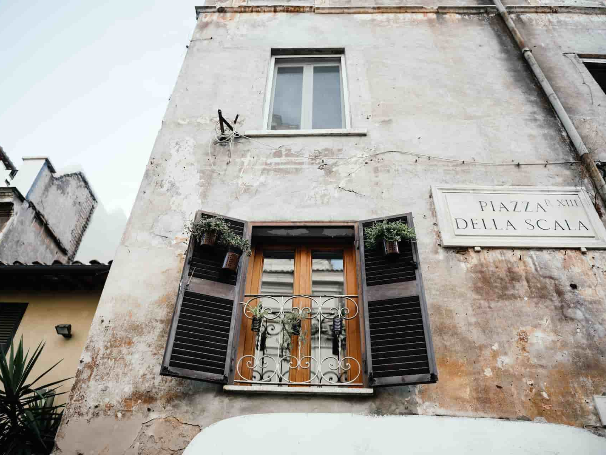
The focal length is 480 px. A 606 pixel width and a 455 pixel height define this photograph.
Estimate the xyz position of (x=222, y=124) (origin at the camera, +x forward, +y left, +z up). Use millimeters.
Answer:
(6264, 1043, 1335)

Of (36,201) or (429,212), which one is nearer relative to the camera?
(429,212)

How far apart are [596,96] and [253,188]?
16.9 feet

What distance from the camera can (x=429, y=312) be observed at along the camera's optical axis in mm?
4657

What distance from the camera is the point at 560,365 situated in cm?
432

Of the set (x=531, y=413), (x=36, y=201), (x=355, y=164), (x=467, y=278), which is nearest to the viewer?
(x=531, y=413)

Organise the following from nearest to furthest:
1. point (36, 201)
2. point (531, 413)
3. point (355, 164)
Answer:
point (531, 413) → point (355, 164) → point (36, 201)

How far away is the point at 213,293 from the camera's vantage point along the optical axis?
4513 millimetres

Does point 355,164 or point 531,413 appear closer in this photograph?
point 531,413

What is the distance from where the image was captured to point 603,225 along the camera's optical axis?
532 centimetres

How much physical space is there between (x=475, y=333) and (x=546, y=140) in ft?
10.1

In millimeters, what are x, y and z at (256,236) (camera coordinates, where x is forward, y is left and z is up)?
(5412, 522, -106)

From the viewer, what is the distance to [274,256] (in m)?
5.38

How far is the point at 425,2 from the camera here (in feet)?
28.3

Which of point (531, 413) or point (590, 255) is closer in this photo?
point (531, 413)

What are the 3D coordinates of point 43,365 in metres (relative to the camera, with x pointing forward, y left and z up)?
(5.70, 3.08, -1.64)

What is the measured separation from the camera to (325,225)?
5.31 meters

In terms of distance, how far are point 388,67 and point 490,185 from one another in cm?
263

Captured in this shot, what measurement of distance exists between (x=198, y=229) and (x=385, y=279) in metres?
1.89

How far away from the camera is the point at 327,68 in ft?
25.0

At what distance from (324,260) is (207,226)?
1.37 meters

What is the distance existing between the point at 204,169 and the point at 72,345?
2.68 m

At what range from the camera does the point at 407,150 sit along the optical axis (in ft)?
20.0
